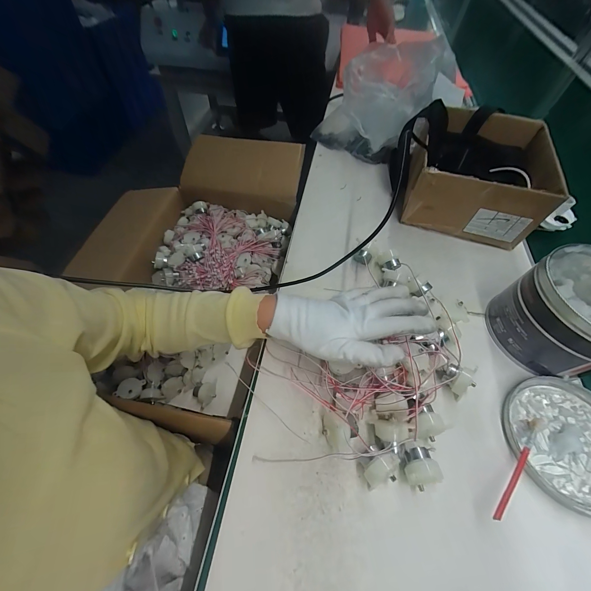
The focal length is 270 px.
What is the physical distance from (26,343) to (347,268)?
0.346 meters

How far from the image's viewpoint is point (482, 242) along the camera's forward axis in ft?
1.437

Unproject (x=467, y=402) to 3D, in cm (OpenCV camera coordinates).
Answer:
(19.6, 12.2, 30.4)

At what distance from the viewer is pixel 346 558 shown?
23.2cm

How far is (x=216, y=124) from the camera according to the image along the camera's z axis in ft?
5.722

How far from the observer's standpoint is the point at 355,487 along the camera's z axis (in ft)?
0.853

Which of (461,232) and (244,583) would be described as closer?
(244,583)

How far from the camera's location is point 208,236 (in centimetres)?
55.0

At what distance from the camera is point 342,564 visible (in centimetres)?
22.9

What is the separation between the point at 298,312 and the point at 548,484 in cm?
30.2

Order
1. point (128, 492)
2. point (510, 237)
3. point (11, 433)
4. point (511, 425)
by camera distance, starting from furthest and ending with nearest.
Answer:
point (510, 237)
point (511, 425)
point (128, 492)
point (11, 433)

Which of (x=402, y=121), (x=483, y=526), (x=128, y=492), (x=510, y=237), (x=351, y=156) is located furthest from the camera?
(x=351, y=156)

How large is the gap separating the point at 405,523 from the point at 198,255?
0.474 metres

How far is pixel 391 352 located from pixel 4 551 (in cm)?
28.3

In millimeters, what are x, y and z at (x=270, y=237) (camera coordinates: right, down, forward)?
(-53, -122, 562)

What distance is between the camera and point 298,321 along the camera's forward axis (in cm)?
28.2

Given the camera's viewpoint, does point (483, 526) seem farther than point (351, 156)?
No

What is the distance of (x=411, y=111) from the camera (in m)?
0.453

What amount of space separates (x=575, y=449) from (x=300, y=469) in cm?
28.6

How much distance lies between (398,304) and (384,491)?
188 millimetres

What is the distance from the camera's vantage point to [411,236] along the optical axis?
454 mm

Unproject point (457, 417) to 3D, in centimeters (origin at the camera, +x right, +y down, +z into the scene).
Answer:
(18.0, 13.5, 29.6)

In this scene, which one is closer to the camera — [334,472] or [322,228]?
[334,472]
